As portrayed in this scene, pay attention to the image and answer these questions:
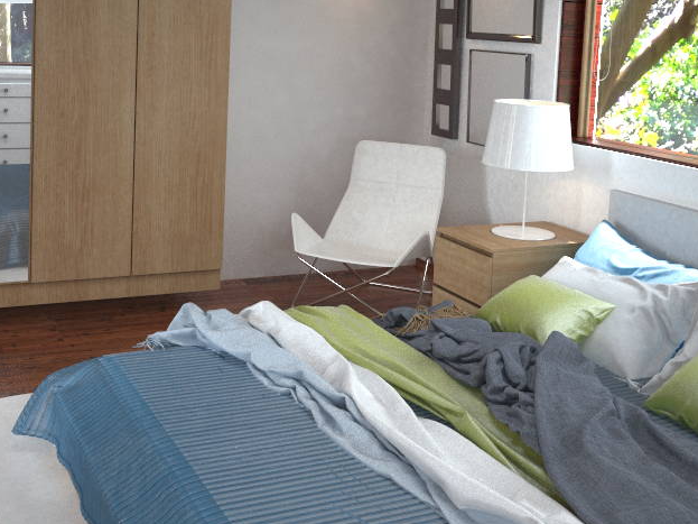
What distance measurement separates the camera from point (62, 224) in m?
4.30

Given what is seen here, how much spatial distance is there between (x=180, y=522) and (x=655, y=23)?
2.98m

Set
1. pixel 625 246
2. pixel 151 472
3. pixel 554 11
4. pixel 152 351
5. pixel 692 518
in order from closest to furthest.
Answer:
pixel 692 518, pixel 151 472, pixel 152 351, pixel 625 246, pixel 554 11

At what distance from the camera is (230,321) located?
3.37 meters

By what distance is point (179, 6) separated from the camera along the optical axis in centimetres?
428

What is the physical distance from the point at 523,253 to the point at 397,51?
1827 millimetres

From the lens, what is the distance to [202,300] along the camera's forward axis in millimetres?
4977

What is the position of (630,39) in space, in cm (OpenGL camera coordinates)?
(126, 99, -431)

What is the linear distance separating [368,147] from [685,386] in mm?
2563

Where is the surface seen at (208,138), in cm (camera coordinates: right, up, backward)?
(-65, 57, -450)

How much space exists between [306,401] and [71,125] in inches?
77.5

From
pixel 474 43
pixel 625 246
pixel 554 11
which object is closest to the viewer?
pixel 625 246

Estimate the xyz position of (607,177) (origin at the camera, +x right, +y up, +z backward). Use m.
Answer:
(1.14, 0.37, -4.33)

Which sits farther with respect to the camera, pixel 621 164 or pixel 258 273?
pixel 258 273

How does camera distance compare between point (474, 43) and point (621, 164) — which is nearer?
point (621, 164)

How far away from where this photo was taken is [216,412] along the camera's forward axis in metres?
2.87

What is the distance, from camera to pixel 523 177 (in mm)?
4878

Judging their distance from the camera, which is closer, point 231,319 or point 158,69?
point 231,319

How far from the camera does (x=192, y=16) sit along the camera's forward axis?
4.32 metres

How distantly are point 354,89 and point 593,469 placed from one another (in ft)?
11.4

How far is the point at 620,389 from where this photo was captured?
3.21 meters

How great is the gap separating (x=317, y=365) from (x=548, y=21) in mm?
2287

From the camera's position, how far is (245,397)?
299 cm
